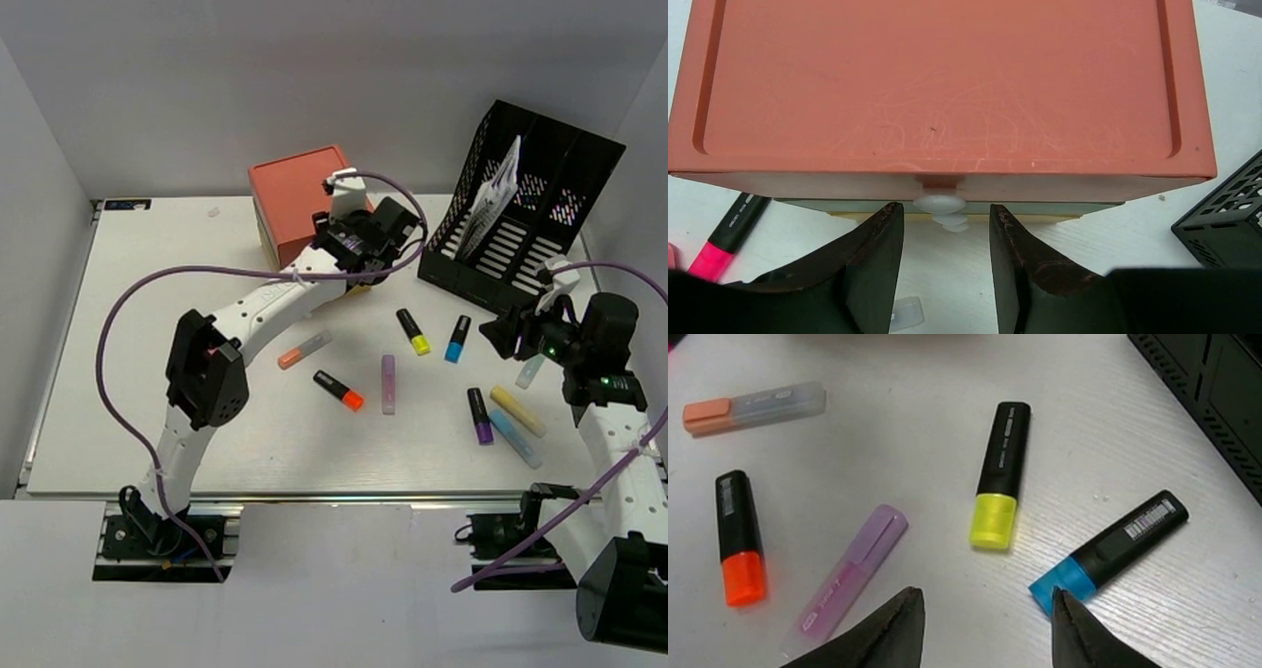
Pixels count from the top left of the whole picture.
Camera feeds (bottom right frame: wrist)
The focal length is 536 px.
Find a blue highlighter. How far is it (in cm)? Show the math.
Location: (1107, 552)
Edge pixels: (1040, 606), (1179, 501)
Size in pixels = √((1179 − 1040)² + (606 − 501)²) = 174 px
Actual size ≈ 10.5 cm
Depth = focal length × actual size ÷ size in pixels = 536 × 10.5 ÷ 174 = 32.3 cm
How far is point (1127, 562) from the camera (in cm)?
31.7
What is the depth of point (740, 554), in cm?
36.7
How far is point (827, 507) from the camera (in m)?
0.38
